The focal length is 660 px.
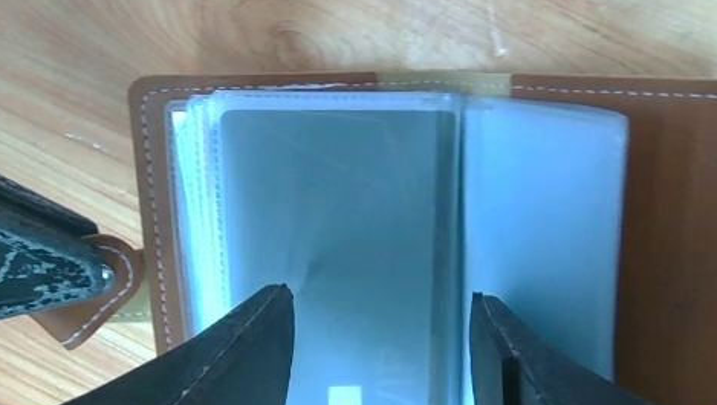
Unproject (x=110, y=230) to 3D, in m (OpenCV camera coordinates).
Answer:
(-0.078, 0.009, 0.214)

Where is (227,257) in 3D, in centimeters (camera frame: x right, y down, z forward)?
(-3.1, 1.3, 15.6)

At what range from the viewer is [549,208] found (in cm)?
13.8

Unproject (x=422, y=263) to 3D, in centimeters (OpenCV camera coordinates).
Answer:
(1.6, 1.5, 15.5)

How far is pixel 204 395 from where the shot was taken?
8.6cm

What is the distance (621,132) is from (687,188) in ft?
0.076

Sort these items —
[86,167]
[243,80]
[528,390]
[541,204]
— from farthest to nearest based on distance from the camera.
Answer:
[86,167]
[243,80]
[541,204]
[528,390]

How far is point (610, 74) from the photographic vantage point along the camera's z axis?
147 millimetres

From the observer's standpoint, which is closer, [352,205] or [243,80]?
[352,205]

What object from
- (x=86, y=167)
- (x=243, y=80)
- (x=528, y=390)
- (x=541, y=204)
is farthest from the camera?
(x=86, y=167)

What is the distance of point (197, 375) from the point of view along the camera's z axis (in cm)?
9.3

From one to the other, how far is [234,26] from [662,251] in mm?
124

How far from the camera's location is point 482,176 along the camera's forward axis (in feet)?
0.483

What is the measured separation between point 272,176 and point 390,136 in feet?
0.093

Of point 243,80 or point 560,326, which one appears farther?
point 243,80

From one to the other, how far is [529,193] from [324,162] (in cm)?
4.6

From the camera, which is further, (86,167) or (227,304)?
(86,167)

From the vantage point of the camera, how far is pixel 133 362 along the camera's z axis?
0.737 feet

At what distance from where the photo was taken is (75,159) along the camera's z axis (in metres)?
0.213

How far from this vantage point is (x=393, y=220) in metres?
0.154

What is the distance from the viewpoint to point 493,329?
0.111 meters

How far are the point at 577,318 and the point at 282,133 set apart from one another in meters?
0.077

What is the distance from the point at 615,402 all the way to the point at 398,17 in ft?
0.367
